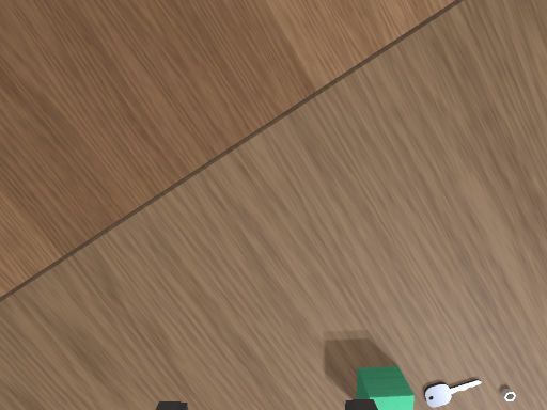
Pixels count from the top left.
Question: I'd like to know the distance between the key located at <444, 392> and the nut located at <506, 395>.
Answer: 57mm.

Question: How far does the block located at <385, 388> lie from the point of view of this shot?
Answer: 321mm.

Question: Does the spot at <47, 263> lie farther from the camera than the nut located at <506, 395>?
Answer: Yes.

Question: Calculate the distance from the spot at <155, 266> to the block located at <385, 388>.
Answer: 214mm.

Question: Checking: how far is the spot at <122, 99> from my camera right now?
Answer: 1160mm.

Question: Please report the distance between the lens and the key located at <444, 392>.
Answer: 354mm.

